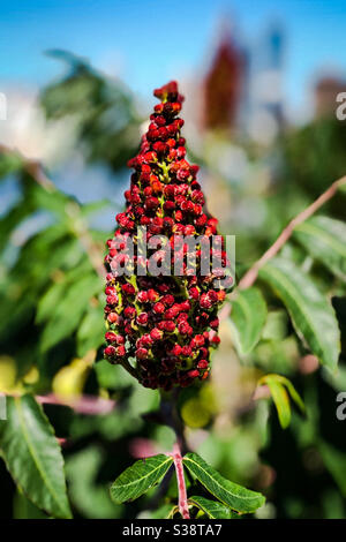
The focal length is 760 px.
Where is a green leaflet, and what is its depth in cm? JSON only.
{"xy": [306, 309], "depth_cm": 40.4}
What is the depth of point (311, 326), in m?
0.40
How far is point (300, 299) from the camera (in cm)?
41.1
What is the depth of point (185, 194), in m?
0.37
